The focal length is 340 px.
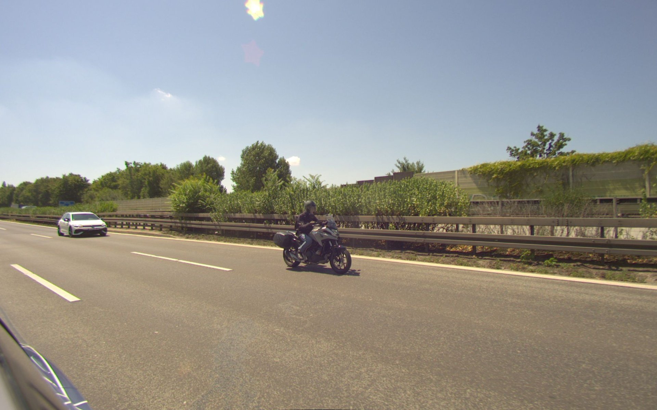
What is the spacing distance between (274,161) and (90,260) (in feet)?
173

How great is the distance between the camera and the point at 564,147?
3023 centimetres

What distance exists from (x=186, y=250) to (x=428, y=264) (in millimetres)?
9422

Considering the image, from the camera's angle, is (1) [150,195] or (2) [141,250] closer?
(2) [141,250]

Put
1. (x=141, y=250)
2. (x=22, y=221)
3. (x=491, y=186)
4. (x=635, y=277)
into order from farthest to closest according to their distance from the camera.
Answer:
(x=22, y=221) > (x=491, y=186) > (x=141, y=250) > (x=635, y=277)

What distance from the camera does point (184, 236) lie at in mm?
18919

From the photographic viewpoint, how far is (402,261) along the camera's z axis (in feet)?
31.3

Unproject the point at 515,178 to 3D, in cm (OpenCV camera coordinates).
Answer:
(1486, -190, 2637)

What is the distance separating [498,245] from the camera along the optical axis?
8.31 meters

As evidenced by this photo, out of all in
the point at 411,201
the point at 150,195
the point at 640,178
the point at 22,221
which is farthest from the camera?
the point at 150,195

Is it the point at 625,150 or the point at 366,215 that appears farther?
the point at 625,150

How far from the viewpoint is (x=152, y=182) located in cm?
7759

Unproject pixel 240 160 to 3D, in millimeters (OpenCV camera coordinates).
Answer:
(-14913, -7711, 61597)

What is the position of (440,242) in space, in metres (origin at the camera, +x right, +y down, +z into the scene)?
(3.17, 1.02, 9.23)

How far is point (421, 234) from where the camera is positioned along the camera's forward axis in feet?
33.0

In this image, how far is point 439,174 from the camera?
30.4 meters

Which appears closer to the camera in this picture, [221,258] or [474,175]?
[221,258]

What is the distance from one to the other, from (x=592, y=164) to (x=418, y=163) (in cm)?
1371

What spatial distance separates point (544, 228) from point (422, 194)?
339 centimetres

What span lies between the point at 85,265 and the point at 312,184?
8.07 meters

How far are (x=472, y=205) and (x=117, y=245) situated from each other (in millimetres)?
15809

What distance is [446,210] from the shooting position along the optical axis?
1022 cm

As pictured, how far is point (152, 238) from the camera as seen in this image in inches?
778
